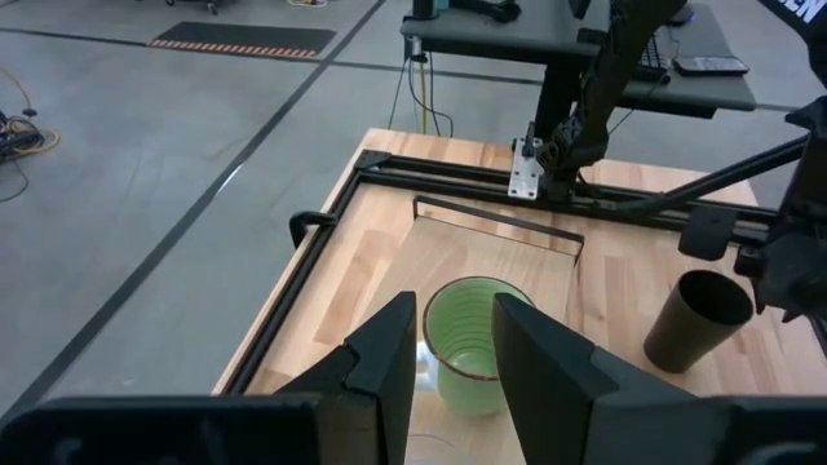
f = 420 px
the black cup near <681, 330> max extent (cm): 14.0
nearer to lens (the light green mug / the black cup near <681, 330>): light green mug
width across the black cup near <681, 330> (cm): 7.6
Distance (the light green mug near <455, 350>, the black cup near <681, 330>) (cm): 29.8
